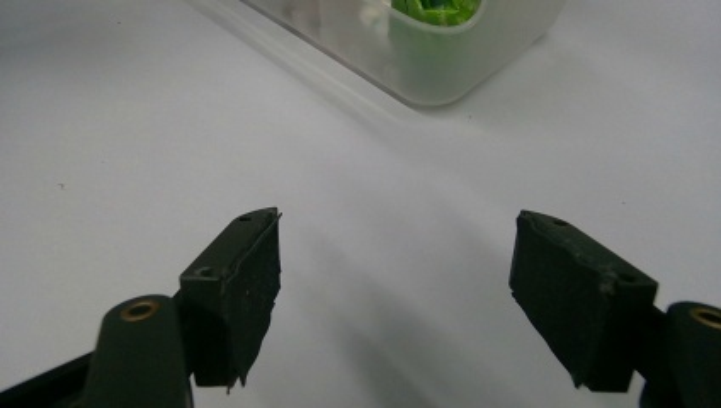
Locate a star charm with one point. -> The camera can't see the star charm from here.
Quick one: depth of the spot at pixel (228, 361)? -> 6.8 cm
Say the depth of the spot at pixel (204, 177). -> 17.4 cm
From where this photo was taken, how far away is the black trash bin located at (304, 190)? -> I don't see the black trash bin anywhere in the frame.
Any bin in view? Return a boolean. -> True
